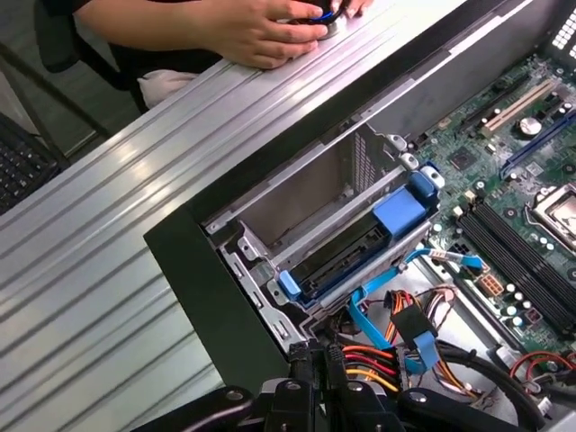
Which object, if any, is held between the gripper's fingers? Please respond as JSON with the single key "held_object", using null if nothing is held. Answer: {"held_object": null}
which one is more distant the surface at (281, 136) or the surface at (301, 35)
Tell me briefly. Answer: The surface at (301, 35), I'd say.
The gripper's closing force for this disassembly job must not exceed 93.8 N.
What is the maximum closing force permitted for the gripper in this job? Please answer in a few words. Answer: 93.8 N
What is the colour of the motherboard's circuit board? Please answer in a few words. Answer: Green
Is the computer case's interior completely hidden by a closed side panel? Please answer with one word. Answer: No
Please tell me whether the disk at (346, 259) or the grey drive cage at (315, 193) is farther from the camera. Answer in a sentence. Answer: The grey drive cage is the more distant one.
